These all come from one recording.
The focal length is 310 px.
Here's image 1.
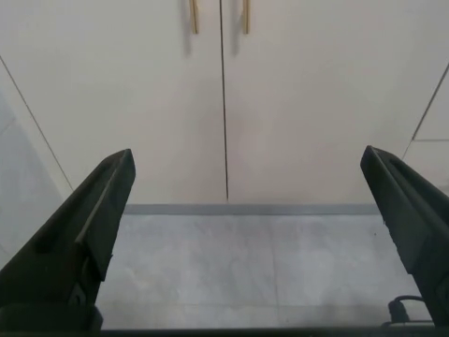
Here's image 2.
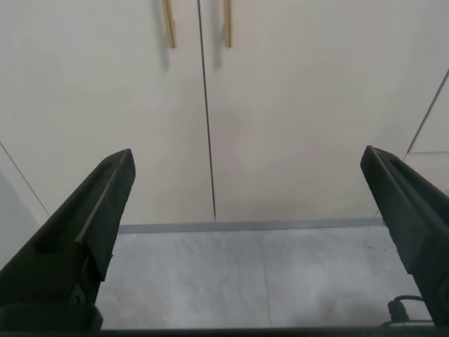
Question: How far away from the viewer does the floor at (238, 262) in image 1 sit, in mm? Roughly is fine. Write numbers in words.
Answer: Eight hundred eleven millimetres.

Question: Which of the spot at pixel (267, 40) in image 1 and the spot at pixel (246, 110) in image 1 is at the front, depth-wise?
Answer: The spot at pixel (267, 40) in image 1.

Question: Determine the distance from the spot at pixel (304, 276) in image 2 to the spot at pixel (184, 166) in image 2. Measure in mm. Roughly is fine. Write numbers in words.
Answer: Four hundred twenty-five millimetres.

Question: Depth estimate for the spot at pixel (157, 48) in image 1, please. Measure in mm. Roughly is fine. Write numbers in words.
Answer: Five hundred twenty-nine millimetres.

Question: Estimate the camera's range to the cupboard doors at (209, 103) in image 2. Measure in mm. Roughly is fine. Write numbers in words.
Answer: Five hundred twenty-seven millimetres.

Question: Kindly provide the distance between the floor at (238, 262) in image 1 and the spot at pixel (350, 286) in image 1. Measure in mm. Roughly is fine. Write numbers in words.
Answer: Two hundred ninety millimetres.

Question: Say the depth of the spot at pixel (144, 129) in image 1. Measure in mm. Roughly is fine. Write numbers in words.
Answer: Six hundred fifty millimetres.

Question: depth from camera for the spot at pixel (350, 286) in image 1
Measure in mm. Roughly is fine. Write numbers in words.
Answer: Seven hundred fifty-three millimetres.

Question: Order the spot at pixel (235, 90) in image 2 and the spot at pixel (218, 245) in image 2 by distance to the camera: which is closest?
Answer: The spot at pixel (235, 90) in image 2.

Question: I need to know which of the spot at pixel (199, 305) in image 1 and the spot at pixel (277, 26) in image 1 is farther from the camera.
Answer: The spot at pixel (199, 305) in image 1.

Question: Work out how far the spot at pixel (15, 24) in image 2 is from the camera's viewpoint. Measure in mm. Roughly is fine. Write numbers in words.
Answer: Four hundred thirty-six millimetres.

